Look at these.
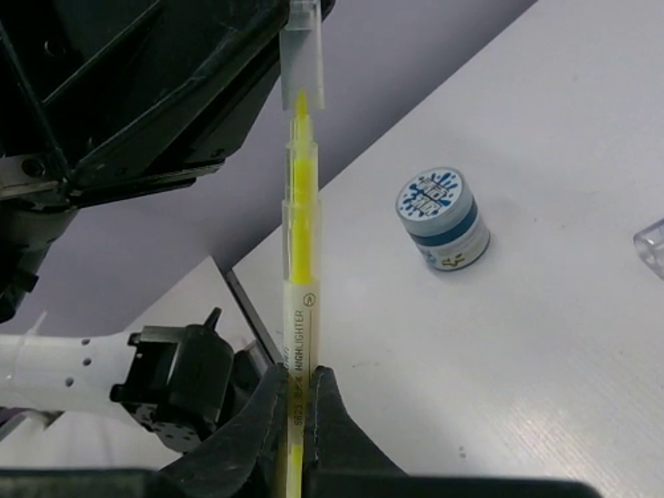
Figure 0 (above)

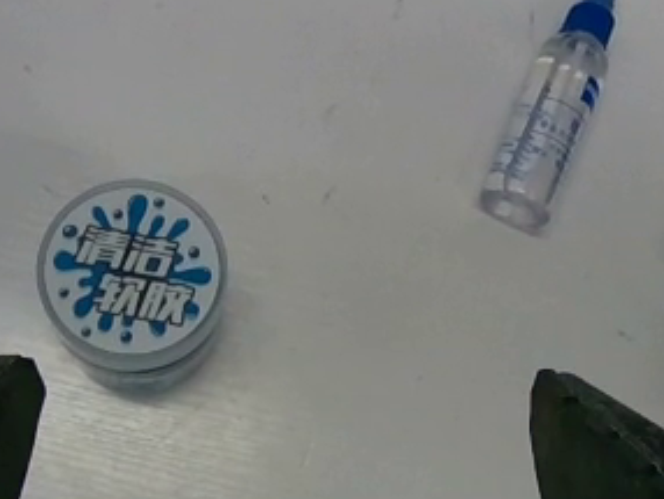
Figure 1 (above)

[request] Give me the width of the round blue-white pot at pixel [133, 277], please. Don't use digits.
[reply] six centimetres
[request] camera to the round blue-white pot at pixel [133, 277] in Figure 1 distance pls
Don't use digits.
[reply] thirty centimetres
